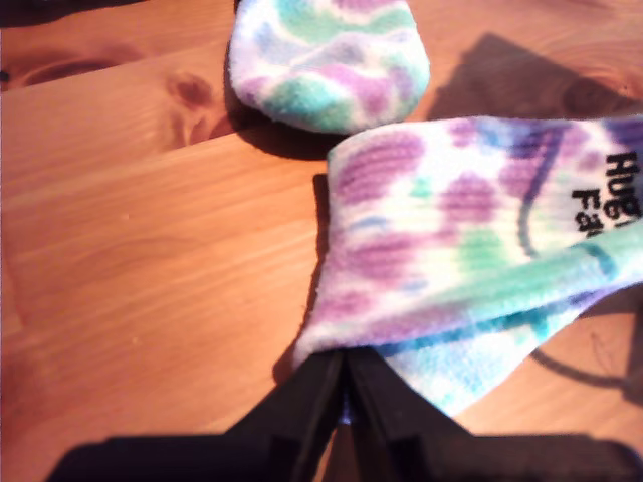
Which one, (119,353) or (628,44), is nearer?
(119,353)

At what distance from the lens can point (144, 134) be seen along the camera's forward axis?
16.7 cm

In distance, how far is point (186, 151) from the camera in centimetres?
16.6

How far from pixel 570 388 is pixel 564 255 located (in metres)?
0.05

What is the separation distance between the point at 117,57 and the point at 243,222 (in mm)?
90

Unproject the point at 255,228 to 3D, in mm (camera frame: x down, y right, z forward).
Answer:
(-7, -26, 155)

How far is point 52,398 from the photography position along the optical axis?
0.409 ft

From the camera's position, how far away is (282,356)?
137mm

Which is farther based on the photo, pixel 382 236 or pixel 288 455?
pixel 382 236

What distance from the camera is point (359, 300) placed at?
12.4 cm

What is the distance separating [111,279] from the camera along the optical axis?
141mm

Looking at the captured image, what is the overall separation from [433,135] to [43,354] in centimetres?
13.1

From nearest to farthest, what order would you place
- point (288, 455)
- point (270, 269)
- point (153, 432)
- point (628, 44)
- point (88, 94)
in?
point (288, 455), point (153, 432), point (270, 269), point (88, 94), point (628, 44)

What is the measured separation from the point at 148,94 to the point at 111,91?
1.4cm

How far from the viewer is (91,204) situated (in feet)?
0.50

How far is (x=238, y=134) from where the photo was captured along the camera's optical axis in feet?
0.56

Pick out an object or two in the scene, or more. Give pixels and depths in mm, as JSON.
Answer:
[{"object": "sock", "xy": [452, 231], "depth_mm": 136}]

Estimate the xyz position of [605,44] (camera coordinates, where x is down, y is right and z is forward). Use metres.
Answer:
(-0.100, 0.133, 0.222)
